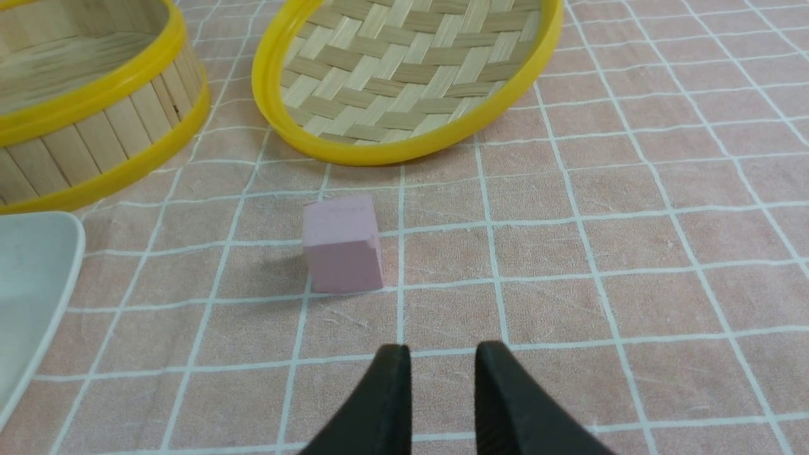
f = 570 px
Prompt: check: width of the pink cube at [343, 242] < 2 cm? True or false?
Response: false

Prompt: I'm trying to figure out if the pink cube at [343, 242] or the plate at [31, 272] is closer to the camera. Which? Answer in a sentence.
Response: Looking at the pink cube at [343, 242] and the plate at [31, 272], the camera sits closer to the pink cube.

